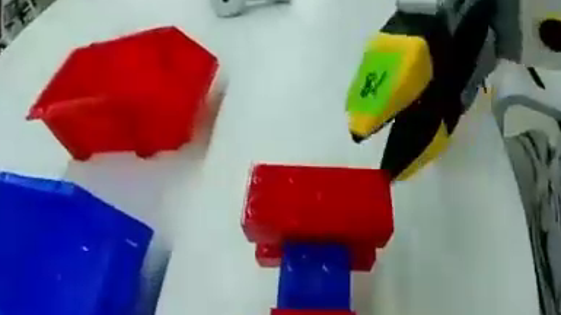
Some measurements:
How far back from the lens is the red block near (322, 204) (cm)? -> 12.8
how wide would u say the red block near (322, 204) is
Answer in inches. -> 1.3
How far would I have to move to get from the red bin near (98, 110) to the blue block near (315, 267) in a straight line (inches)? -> 8.6
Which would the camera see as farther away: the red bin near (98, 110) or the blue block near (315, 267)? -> red bin
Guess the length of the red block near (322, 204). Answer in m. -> 0.062
